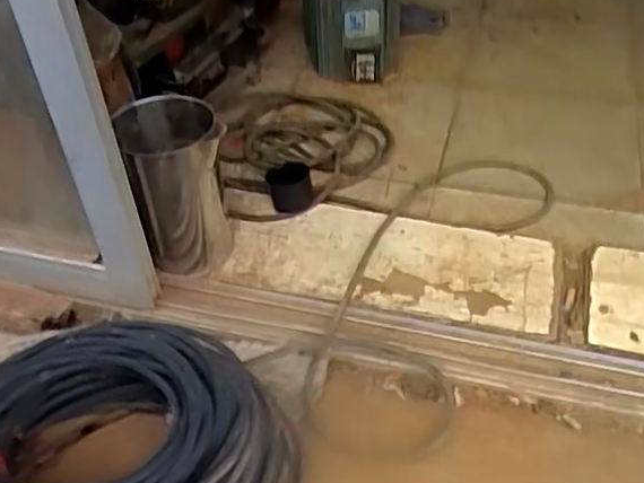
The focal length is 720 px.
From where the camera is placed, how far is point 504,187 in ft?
3.47

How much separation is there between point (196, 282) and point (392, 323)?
10.19 inches

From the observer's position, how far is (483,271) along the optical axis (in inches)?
36.86

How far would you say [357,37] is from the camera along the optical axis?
118.6 centimetres

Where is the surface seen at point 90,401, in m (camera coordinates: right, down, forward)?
(-0.230, 0.159, 0.713)

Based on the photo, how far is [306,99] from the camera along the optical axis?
3.908 ft

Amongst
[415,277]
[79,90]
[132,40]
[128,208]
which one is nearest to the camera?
[79,90]

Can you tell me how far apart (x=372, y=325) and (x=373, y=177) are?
0.992ft

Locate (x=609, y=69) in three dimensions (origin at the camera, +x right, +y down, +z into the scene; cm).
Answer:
(50.6, -30.3, 126.3)

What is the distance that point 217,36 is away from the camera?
124.9 centimetres

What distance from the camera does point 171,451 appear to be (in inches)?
23.26

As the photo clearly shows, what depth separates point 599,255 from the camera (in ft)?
3.08

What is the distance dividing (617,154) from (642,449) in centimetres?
49.4

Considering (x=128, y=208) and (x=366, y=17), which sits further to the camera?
(x=366, y=17)

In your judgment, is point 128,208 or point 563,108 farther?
point 563,108

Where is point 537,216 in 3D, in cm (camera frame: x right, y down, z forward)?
(30.5, -3.6, 101.6)

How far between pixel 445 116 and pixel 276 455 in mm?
711

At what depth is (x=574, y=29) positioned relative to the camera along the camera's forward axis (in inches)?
51.30

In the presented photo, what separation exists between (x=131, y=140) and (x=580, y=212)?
62.2 centimetres

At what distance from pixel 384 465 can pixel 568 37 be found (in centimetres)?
92.6

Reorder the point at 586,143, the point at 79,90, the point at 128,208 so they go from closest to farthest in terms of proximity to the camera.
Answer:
the point at 79,90
the point at 128,208
the point at 586,143

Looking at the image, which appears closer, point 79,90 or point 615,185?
point 79,90

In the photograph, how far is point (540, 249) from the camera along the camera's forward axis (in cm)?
95.9
